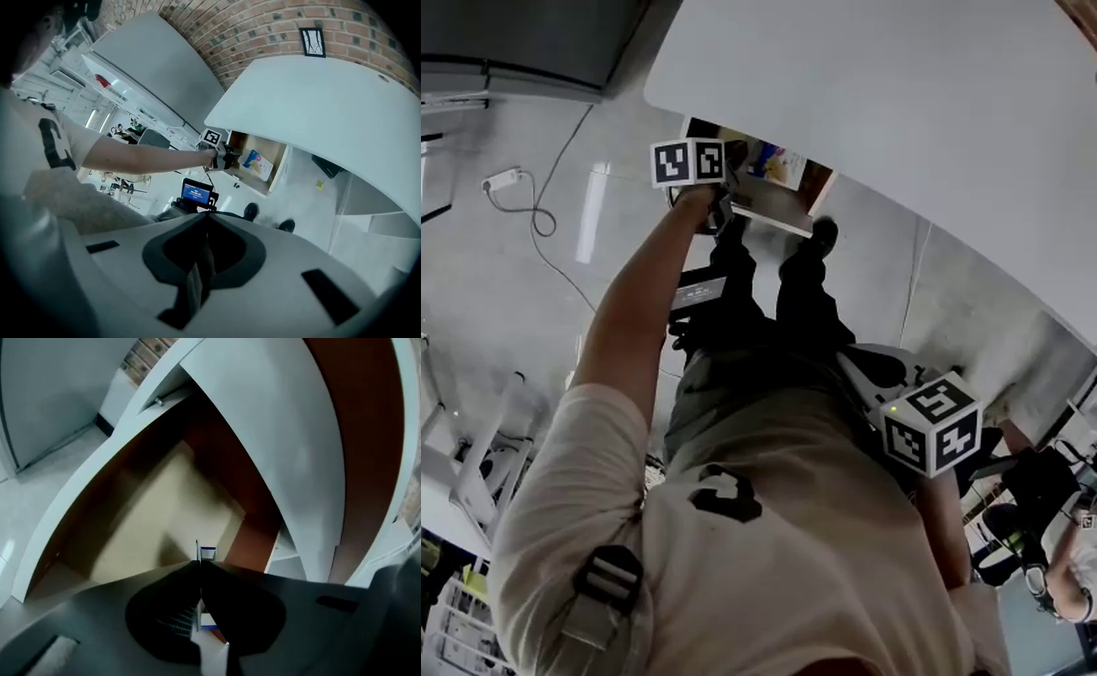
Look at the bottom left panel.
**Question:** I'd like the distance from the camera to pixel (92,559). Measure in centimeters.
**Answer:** 13.1 cm

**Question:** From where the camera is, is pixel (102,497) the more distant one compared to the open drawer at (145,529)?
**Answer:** nope

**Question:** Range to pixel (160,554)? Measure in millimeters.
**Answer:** 196 mm

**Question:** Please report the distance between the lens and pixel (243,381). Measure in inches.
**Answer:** 2.8 in

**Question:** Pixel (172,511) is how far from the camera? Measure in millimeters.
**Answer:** 214 mm

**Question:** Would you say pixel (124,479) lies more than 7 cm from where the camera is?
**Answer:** yep

